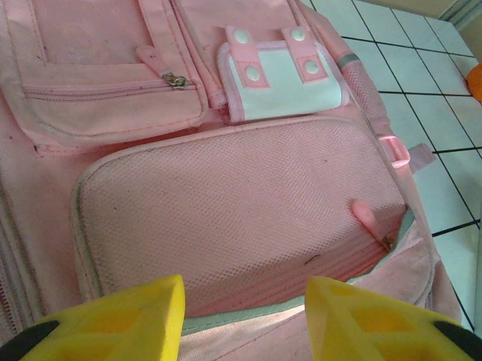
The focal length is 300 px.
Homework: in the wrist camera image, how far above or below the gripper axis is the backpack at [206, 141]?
Up: 17 mm.
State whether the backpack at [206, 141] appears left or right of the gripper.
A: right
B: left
B
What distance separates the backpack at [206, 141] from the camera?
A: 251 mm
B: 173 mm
B
